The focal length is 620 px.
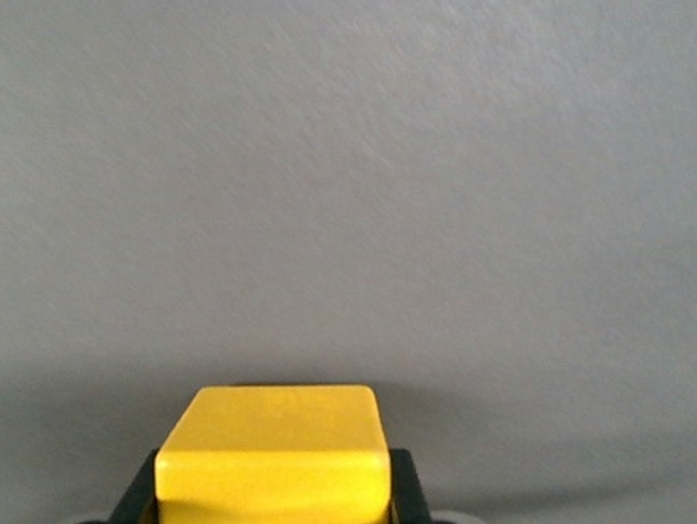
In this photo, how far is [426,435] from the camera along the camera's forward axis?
187 mm

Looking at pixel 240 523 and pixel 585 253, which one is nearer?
pixel 240 523

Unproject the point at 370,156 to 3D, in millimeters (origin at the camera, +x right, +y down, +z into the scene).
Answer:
(6, -31, 181)

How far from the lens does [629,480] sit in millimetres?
192

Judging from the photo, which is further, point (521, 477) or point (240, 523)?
point (521, 477)

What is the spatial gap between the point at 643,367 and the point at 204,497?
0.136 metres

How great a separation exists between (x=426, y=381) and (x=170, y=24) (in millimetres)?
129

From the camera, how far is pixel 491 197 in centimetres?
18.4

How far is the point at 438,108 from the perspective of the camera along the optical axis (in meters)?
0.182

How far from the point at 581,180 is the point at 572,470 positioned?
3.47 inches

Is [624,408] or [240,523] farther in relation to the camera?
[624,408]

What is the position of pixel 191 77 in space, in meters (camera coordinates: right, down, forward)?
(-0.046, -0.054, 0.176)

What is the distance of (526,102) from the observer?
18.3 cm

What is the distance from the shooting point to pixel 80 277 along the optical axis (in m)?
0.177

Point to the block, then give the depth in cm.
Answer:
(272,500), 12.9 cm

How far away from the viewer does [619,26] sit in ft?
0.603

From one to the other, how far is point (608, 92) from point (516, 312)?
0.069m

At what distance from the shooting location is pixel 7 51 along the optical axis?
6.79 inches
